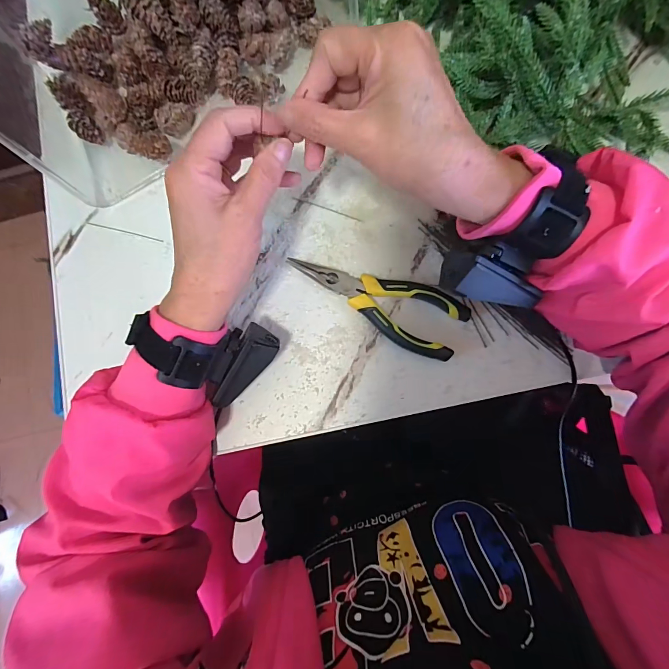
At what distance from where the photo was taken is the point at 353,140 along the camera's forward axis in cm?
20.0

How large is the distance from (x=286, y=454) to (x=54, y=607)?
1.015 ft

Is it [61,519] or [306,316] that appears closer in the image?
[61,519]

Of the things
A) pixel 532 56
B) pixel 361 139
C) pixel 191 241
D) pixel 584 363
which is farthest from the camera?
pixel 584 363

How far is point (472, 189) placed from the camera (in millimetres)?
204

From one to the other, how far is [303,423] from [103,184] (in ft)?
0.996

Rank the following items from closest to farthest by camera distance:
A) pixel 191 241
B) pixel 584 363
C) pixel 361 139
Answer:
pixel 361 139 → pixel 191 241 → pixel 584 363

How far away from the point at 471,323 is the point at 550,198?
12.5 centimetres

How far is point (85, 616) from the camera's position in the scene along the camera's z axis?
20.8 centimetres

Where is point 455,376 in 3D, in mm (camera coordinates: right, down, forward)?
(103, 36, 306)

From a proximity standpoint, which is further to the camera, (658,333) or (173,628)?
(173,628)

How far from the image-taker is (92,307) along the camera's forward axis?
0.362 meters

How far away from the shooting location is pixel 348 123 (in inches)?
7.82

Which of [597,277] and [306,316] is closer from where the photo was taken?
[597,277]

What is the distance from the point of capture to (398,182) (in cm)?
20.6

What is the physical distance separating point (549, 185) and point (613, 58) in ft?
0.741

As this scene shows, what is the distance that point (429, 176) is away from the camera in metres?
0.201

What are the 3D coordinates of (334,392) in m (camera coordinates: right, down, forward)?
(0.000, 0.050, 0.311)

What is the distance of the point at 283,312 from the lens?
325 mm

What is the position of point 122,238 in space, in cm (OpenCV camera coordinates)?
(-22.1, -10.0, 37.4)

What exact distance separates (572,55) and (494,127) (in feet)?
0.194

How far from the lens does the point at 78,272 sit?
13.92 inches

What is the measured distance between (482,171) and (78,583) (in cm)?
34.2
